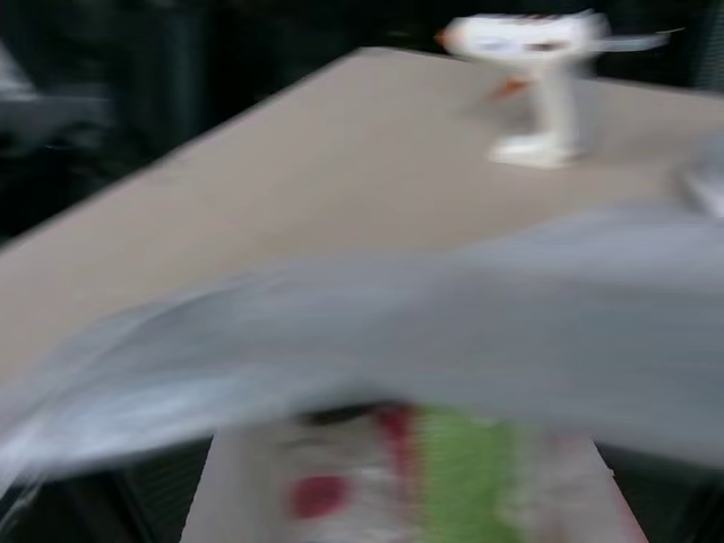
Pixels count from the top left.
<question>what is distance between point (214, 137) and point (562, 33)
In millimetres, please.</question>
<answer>The distance is about 503 millimetres.</answer>
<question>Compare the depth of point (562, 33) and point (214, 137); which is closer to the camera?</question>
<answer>Point (562, 33) is closer.</answer>
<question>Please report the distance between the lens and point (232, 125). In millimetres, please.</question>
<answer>Its depth is about 698 millimetres.</answer>
